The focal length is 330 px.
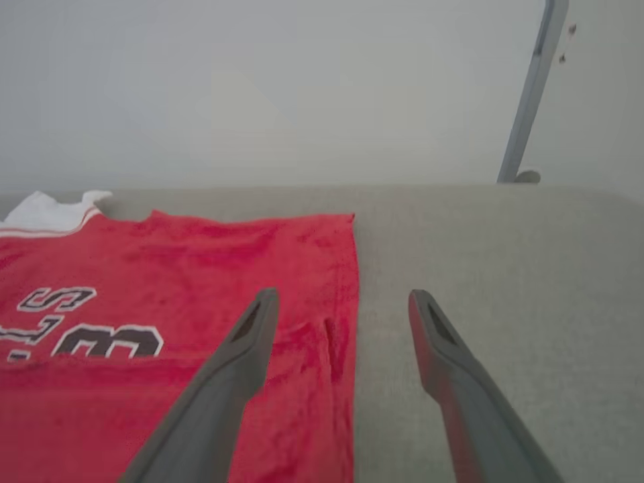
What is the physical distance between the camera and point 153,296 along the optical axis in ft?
0.846

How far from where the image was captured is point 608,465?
6.27 inches

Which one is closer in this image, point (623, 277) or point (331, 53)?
point (623, 277)

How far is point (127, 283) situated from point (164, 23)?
372 millimetres

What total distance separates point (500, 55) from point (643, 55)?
0.225m

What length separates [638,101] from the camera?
0.465 m

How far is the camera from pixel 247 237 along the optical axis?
29.9cm

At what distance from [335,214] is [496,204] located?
0.166 meters

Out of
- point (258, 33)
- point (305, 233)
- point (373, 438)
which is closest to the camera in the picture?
point (373, 438)

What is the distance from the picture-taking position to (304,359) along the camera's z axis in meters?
0.204

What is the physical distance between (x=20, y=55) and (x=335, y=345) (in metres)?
0.631

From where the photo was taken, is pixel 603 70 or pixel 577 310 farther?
pixel 603 70

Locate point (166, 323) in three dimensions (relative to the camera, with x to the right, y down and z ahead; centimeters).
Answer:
(-10.9, 5.8, 23.6)

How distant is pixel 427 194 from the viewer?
352 mm

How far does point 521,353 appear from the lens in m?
0.208

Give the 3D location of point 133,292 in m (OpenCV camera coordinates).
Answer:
(-0.146, 0.040, 0.263)

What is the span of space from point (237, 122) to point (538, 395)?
1.671 feet

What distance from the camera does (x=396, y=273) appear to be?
268mm

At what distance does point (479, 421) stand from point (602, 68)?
60.8cm

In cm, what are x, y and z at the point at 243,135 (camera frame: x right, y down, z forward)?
(-12.7, -17.0, 53.9)

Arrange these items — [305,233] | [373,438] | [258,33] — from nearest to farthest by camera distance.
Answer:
[373,438] → [305,233] → [258,33]

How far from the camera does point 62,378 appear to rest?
0.680ft

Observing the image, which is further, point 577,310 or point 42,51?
point 42,51
